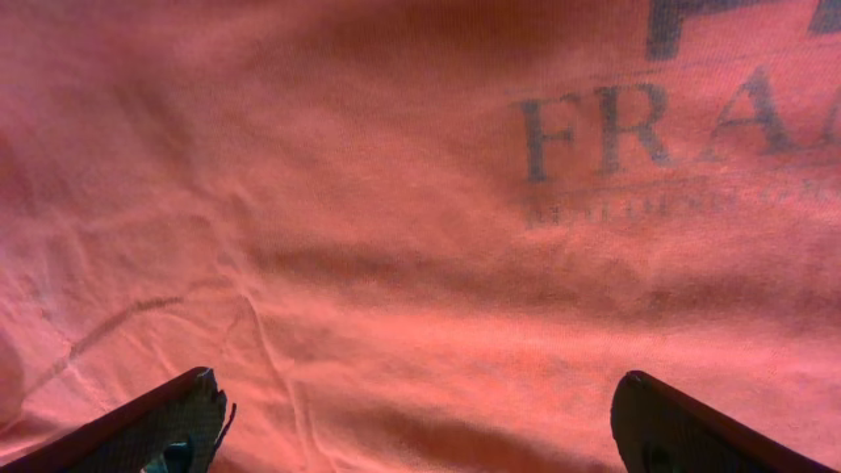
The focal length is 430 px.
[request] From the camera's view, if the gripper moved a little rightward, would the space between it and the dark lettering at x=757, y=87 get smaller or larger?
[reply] smaller
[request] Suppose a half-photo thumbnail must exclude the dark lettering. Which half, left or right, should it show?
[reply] left
